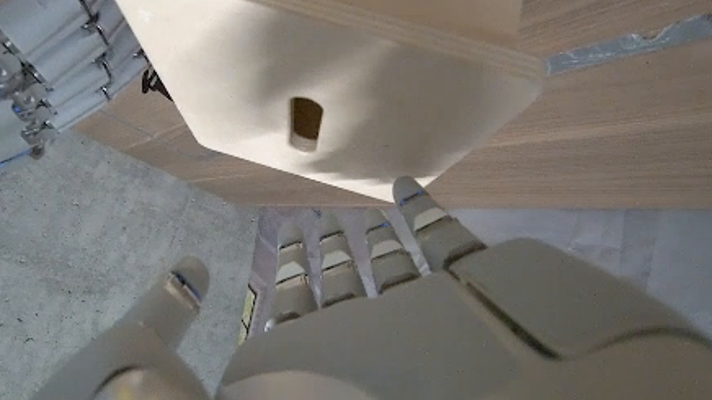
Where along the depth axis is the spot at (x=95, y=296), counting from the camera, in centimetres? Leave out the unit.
66.6
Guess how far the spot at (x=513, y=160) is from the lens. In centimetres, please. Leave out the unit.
41.5
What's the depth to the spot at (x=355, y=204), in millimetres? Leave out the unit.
697
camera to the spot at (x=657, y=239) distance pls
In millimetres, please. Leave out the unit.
431
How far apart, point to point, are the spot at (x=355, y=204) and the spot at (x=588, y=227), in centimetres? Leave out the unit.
35.0
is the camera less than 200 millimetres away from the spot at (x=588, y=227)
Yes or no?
no
